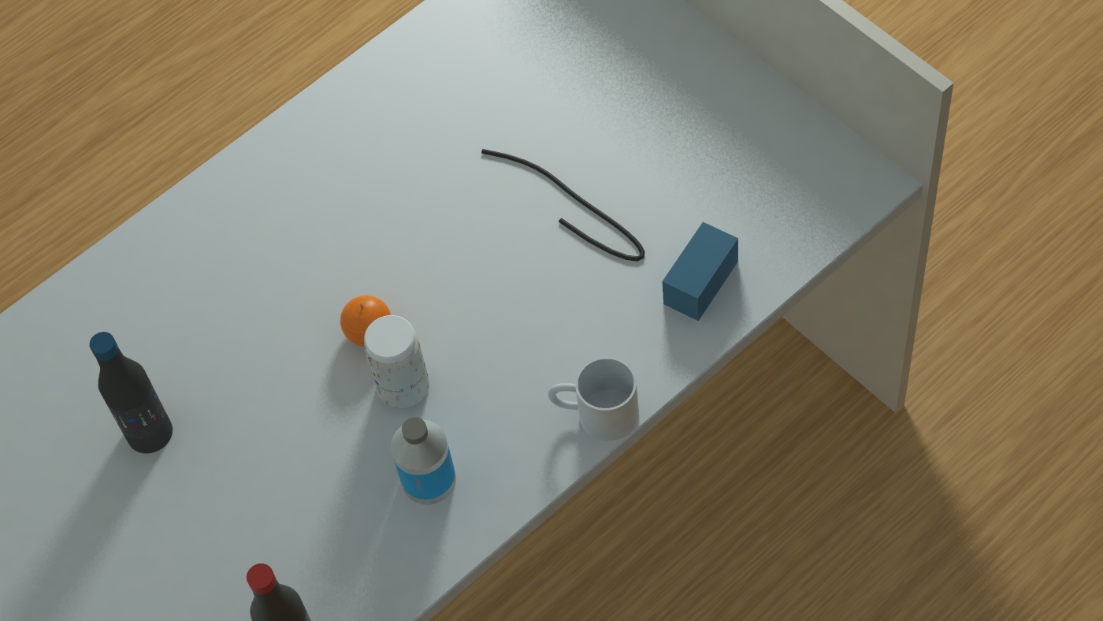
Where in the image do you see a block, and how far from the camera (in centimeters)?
(700, 271), 259.2 centimeters

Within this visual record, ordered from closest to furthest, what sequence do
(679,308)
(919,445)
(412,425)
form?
(412,425), (679,308), (919,445)

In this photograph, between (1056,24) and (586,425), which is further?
(1056,24)

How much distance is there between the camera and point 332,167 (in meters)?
2.791

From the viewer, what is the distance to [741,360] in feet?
10.862

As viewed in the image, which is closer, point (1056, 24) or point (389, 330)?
point (389, 330)

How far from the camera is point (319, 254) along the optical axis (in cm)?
271.8

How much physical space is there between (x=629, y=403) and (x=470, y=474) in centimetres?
22.3

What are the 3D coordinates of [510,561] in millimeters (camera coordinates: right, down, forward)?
(-65, 392, 3157)

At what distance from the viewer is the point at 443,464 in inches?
96.56

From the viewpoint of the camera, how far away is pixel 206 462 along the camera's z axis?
2.568 meters

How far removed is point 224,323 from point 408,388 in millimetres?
297

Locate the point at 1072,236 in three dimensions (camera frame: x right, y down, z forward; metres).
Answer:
(0.873, -0.123, 3.384)

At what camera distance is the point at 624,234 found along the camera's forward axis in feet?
8.837

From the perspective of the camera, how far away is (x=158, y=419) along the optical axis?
253.9cm

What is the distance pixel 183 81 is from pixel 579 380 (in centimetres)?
148.1

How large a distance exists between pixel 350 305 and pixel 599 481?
75.2cm

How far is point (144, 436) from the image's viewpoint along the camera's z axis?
254.4cm
